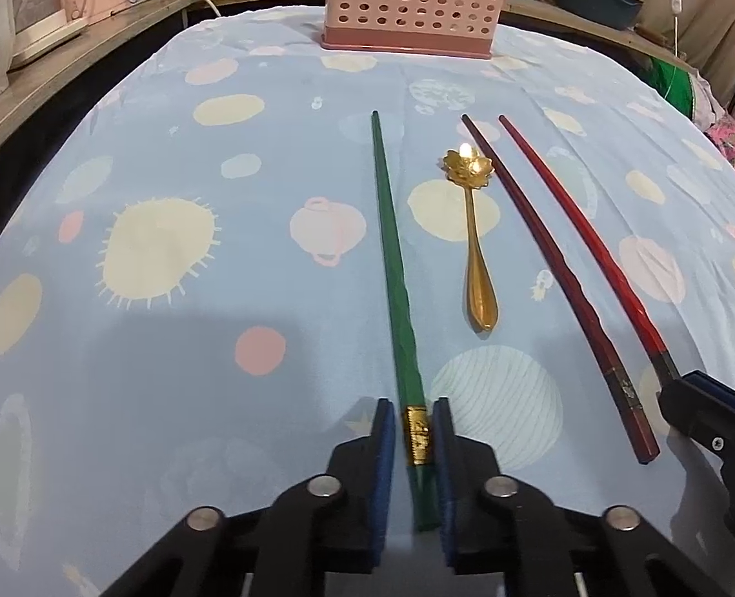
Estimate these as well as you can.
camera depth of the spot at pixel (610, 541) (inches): 2.1
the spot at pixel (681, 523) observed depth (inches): 3.7
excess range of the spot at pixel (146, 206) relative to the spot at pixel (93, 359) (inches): 2.1
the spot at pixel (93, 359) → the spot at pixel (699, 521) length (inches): 9.8
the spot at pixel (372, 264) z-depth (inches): 6.5
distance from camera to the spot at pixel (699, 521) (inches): 3.7
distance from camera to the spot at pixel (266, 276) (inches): 6.3
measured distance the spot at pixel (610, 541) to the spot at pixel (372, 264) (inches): 5.3
